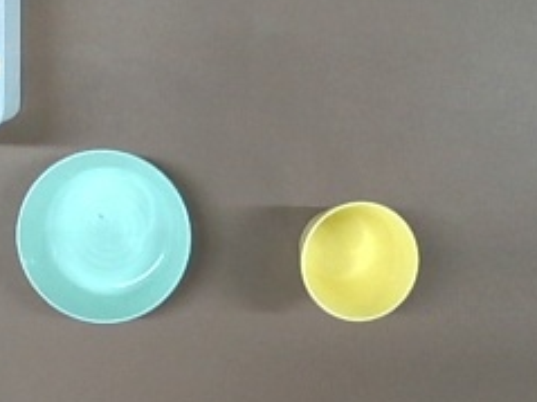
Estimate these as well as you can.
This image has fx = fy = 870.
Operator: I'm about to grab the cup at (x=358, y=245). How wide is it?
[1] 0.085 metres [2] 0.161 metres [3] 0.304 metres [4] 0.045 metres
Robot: [1]
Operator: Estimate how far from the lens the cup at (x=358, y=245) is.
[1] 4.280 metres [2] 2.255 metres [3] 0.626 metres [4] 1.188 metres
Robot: [3]
